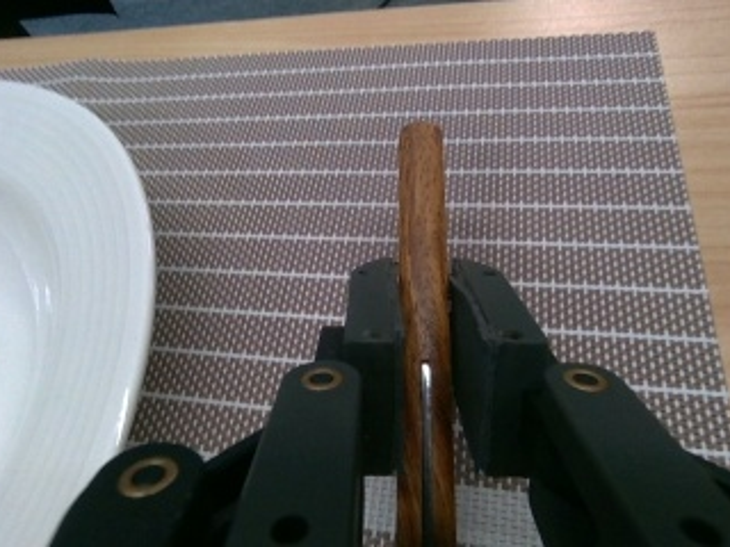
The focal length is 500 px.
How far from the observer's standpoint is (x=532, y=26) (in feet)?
0.591

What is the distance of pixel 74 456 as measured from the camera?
9.4 centimetres

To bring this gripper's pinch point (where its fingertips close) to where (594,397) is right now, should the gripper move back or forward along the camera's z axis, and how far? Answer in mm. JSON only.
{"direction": "back", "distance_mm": 48}

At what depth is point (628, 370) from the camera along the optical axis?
0.368 ft

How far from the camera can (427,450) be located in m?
0.080

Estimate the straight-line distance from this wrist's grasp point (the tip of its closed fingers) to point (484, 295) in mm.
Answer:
28

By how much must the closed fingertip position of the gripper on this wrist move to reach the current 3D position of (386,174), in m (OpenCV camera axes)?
(-0.005, -0.038, 0.044)

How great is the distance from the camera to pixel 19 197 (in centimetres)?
14.4

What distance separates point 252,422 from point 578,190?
0.109 metres

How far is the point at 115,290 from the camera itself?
11.1 cm

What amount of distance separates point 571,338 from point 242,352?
0.084m

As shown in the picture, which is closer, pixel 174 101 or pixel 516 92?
pixel 516 92

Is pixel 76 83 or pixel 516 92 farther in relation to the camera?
pixel 76 83

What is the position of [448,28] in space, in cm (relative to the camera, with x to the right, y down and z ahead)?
(3.2, -9.4, 18.8)

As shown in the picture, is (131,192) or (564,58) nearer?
(131,192)

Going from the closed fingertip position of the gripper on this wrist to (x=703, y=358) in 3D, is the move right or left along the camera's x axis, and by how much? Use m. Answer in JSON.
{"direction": "right", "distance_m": 0.065}

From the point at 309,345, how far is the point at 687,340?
0.092 meters

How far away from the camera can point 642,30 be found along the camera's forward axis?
168 millimetres

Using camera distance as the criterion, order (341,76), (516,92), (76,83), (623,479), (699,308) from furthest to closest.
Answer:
(76,83) → (341,76) → (516,92) → (699,308) → (623,479)

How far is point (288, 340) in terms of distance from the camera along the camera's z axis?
5.23 inches

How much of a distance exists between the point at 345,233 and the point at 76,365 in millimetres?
76

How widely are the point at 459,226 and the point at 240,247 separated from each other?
0.066 metres

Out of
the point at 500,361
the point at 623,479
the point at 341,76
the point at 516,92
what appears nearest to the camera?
the point at 623,479

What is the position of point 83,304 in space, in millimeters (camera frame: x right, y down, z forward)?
(-65, 7, 115)

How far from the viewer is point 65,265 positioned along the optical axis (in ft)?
0.411

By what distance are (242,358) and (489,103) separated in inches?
4.43

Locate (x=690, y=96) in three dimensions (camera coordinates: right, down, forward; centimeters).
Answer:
(10.1, -5.5, 15.0)
